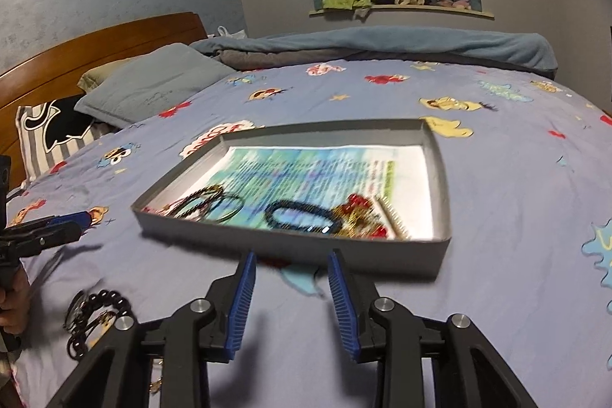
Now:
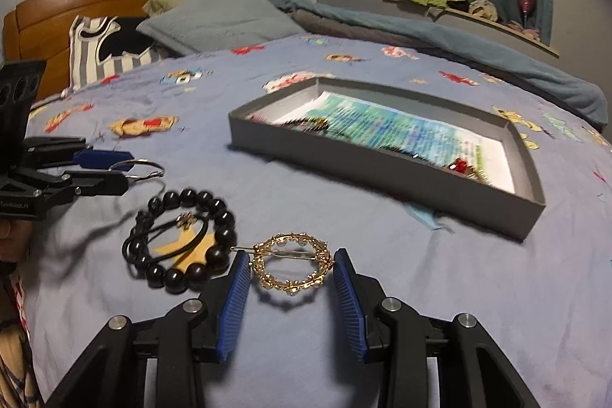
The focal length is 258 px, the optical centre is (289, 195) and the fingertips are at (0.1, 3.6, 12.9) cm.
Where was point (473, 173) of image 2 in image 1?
[374, 205]
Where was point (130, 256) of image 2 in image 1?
[73, 353]
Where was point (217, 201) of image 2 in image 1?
[121, 300]
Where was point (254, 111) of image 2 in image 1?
[157, 194]
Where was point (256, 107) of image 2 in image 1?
[158, 190]
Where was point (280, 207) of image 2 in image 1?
[168, 297]
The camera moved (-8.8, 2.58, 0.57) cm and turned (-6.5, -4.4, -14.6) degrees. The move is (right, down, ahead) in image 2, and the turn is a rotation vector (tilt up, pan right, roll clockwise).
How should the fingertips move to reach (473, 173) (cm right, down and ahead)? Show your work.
Same point in image 1: (374, 205)
Lens distortion: too large to triangulate
Depth ≈ 18.6 cm
Right of the camera ≈ 16.5 cm
Down from the camera ≈ -2.0 cm
From the fingertips = (right, down, depth) - fingertips = (16.5, -2.0, 18.6) - (0.1, 3.6, 12.9) = (16.4, -5.6, 5.7) cm
Between the fingers? no
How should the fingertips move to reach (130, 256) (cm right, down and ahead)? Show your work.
Same point in image 1: (73, 353)
Lens distortion: too large to triangulate
Depth ≈ 14.2 cm
Right of the camera ≈ -10.4 cm
Down from the camera ≈ 4.0 cm
From the fingertips = (right, down, depth) - fingertips = (-10.4, 4.0, 14.2) - (0.1, 3.6, 12.9) = (-10.5, 0.4, 1.3) cm
Between the fingers? no
